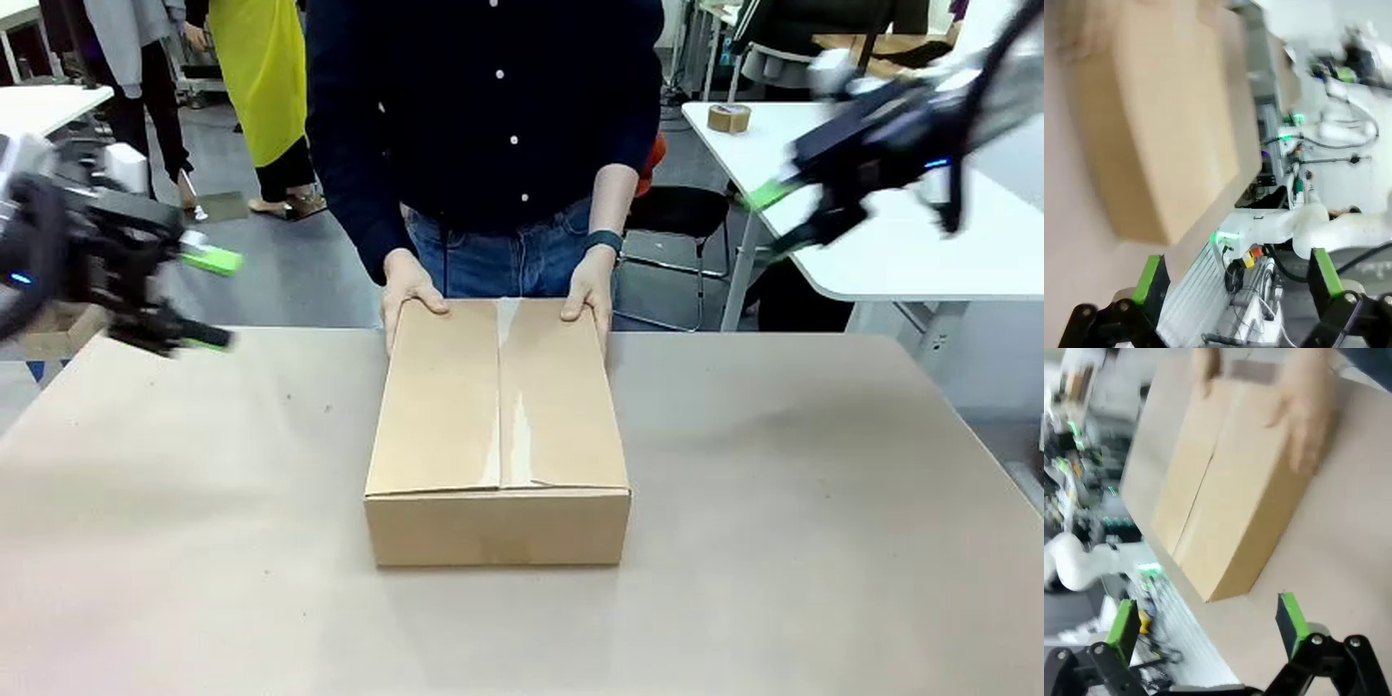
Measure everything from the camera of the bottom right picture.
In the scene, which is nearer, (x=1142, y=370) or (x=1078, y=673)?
(x=1078, y=673)

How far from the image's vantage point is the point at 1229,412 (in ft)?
1.303

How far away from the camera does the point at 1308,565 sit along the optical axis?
0.401 m

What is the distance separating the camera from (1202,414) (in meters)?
0.448

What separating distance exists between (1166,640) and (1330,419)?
0.892 metres

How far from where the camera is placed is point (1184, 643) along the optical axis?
830 mm

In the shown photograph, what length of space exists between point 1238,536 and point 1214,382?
0.909 feet

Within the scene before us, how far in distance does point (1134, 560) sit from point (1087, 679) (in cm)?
86.9

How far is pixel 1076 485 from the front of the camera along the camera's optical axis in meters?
2.082

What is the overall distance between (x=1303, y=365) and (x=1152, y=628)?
40.17 inches

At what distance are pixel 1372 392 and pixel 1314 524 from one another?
0.751ft

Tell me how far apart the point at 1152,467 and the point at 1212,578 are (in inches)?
19.53

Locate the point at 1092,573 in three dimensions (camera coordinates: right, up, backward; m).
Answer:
(-0.398, -0.165, -0.756)

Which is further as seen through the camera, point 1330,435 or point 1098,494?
point 1098,494

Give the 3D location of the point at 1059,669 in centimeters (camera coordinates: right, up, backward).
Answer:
(-5.8, -5.6, -7.4)

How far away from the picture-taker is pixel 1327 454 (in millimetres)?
378

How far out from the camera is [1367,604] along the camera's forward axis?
0.320m

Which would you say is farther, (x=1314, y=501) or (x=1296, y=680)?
(x=1314, y=501)

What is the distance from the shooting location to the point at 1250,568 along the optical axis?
0.438 meters

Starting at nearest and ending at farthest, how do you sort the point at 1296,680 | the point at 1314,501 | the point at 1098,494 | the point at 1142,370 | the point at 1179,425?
1. the point at 1296,680
2. the point at 1314,501
3. the point at 1179,425
4. the point at 1098,494
5. the point at 1142,370

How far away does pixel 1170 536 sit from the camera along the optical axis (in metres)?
0.519

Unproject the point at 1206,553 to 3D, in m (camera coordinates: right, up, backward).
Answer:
(-0.020, -0.052, -0.433)

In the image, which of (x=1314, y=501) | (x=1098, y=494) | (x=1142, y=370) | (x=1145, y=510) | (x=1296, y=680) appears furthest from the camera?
(x=1142, y=370)
